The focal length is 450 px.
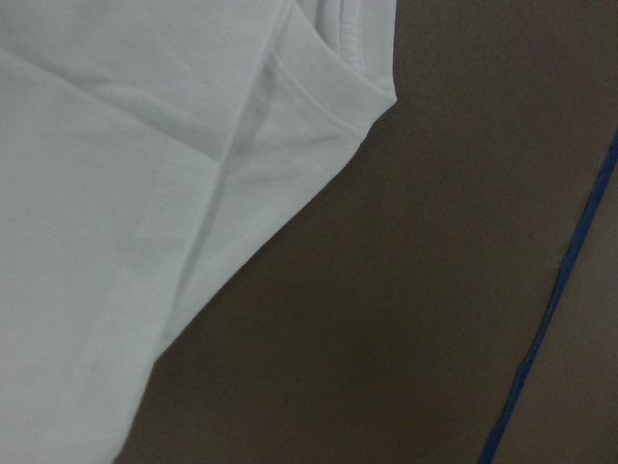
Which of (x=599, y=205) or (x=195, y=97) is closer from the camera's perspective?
(x=195, y=97)

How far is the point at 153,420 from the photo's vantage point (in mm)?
187

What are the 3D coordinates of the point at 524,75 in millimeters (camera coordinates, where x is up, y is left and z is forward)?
(82, -114, 238)

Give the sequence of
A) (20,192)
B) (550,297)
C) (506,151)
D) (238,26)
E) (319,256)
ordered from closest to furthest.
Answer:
(20,192) < (238,26) < (319,256) < (506,151) < (550,297)

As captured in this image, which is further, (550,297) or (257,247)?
(550,297)

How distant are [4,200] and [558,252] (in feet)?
0.904

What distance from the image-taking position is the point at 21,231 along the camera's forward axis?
0.159 m

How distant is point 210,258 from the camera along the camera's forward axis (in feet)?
0.615

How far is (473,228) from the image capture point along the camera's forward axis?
23.7 centimetres

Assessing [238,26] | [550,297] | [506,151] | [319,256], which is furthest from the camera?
[550,297]

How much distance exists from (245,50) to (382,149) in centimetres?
7.6

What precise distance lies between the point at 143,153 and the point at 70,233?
4.0cm

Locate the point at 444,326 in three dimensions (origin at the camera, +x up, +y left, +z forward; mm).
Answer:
(-51, -71, 237)

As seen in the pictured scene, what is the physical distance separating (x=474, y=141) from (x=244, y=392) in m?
0.167

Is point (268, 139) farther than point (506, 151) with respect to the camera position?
No

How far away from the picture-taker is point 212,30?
177mm

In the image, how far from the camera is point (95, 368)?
173 millimetres

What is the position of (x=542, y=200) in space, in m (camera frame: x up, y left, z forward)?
(0.017, -0.131, 0.253)

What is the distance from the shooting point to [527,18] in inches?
9.22

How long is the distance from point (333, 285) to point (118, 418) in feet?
0.347

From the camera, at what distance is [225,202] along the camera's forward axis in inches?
7.37

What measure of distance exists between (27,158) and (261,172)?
0.282 feet

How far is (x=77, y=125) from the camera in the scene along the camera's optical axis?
0.536 ft
